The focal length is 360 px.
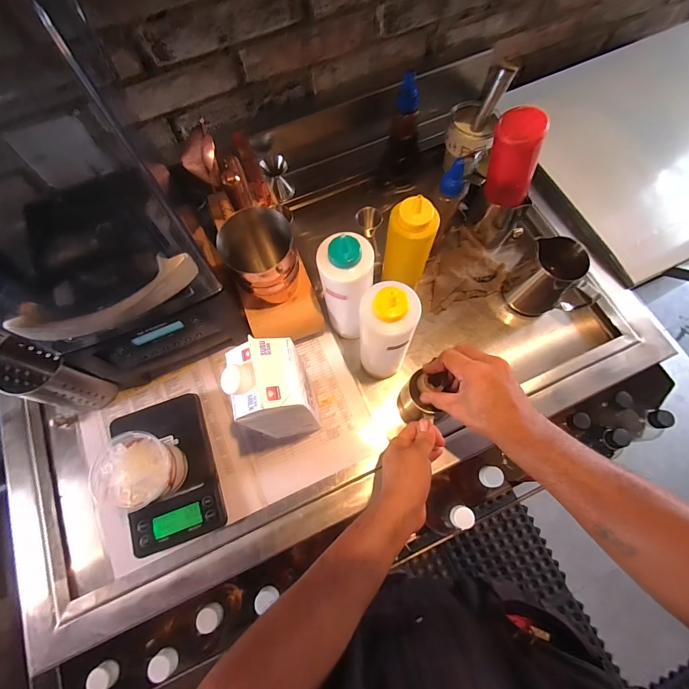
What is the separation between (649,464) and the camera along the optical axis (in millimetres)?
1384

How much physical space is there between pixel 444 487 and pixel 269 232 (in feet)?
1.81

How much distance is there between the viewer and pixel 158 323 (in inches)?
17.89

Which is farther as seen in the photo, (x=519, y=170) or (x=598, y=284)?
(x=598, y=284)

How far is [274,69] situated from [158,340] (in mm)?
459

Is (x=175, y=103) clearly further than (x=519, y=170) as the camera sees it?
Yes

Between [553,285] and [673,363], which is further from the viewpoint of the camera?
[673,363]

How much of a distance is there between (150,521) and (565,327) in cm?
69.9

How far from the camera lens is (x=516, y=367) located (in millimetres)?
615

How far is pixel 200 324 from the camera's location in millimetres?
492

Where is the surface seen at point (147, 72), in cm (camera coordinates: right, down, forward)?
(-27.9, -38.6, 51.4)

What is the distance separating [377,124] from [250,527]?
0.79 meters

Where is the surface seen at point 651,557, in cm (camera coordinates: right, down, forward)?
(26.4, 18.3, 31.2)

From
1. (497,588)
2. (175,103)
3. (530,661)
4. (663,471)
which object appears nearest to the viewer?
(530,661)

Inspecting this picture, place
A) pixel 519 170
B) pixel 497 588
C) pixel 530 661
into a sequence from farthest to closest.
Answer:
pixel 519 170, pixel 497 588, pixel 530 661

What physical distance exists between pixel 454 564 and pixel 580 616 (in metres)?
0.41

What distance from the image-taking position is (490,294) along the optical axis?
2.067ft

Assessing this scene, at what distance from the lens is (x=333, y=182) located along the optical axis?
71.2 centimetres

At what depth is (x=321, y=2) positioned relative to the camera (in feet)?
1.73

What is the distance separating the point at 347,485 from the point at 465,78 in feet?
2.57

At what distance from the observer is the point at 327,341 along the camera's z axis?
591 mm

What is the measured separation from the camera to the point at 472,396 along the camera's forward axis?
403 millimetres

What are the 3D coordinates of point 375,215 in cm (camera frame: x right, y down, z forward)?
(4.9, -20.3, 57.2)
